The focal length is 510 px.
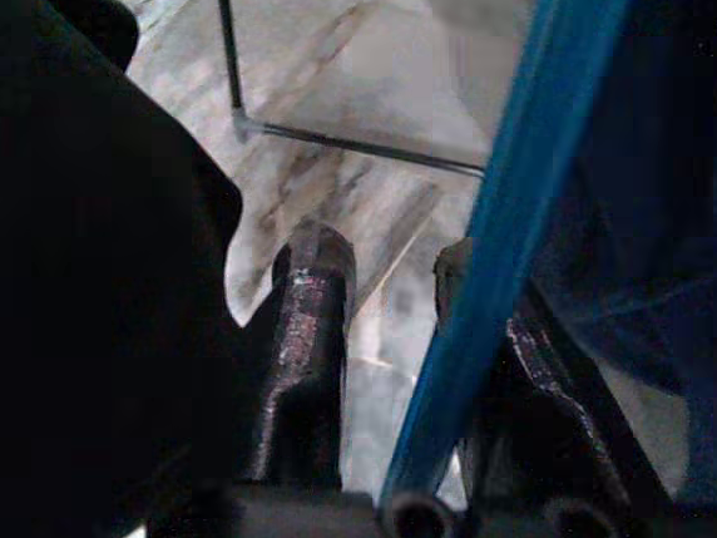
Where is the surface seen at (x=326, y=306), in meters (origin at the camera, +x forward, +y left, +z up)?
(0.070, 0.004, -0.005)

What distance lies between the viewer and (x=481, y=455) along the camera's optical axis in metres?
0.069

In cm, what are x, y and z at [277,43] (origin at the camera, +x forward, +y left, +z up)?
(86.6, 14.1, 39.3)

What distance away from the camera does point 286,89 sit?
33.40 inches

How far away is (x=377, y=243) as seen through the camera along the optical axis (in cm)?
77.6

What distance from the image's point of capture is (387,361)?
0.751 meters

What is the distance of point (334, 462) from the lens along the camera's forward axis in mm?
61

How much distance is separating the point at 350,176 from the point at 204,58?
1.153ft

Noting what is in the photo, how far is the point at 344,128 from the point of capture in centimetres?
83.2

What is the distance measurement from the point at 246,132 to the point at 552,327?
2.755ft

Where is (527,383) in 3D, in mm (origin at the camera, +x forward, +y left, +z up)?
(62, -20, -14)

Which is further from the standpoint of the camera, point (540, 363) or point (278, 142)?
point (278, 142)

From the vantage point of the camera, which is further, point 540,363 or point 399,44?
point 399,44

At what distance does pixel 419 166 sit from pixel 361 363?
316 mm

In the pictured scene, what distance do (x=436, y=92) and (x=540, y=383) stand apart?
0.819m

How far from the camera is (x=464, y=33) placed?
0.830 m

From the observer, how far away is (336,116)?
32.94 inches

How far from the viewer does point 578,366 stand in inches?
2.54

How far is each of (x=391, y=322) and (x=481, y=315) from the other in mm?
701

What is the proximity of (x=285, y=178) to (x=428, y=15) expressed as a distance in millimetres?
370
